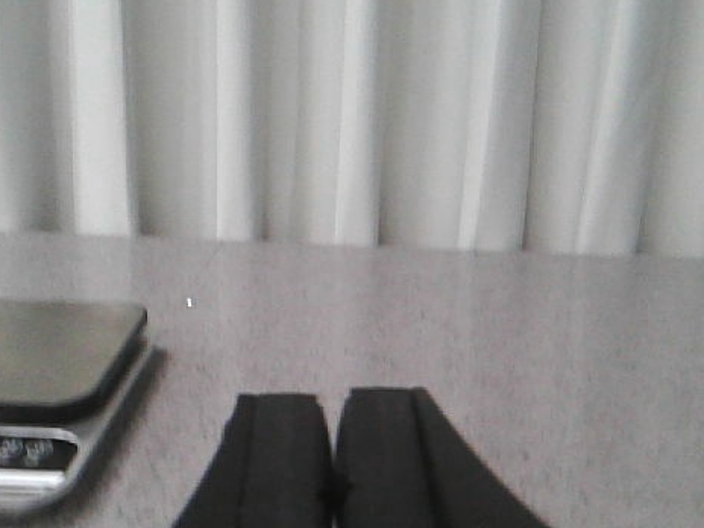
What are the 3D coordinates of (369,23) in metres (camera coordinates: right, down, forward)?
(0.017, -0.239, 0.738)

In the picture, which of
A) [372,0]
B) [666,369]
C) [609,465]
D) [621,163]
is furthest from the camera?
[621,163]

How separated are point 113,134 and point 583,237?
0.511 meters

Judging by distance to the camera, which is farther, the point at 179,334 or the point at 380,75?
the point at 380,75

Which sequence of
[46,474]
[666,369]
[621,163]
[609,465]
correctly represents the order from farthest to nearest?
[621,163], [666,369], [609,465], [46,474]

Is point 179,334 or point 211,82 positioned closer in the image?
point 179,334

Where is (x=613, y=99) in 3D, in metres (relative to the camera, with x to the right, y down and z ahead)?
(0.262, -0.166, 0.765)

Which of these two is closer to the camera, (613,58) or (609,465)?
(609,465)

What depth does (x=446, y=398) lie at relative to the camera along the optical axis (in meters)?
0.468

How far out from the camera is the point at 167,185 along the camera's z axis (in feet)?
2.653

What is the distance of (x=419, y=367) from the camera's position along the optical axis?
51.0 centimetres

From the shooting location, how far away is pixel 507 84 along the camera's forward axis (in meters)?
0.758

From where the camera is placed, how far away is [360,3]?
0.731 metres

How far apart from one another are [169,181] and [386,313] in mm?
332

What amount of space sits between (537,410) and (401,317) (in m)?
0.159

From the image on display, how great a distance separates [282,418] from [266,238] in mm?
723

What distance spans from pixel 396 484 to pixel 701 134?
2.622ft

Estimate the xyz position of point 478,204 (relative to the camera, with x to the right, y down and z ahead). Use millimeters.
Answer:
(134, -64, 800)

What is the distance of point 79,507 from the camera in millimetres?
346

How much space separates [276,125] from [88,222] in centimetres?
23.4

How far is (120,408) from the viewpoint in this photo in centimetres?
43.5

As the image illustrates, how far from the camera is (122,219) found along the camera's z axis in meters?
0.800

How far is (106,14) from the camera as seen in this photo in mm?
734
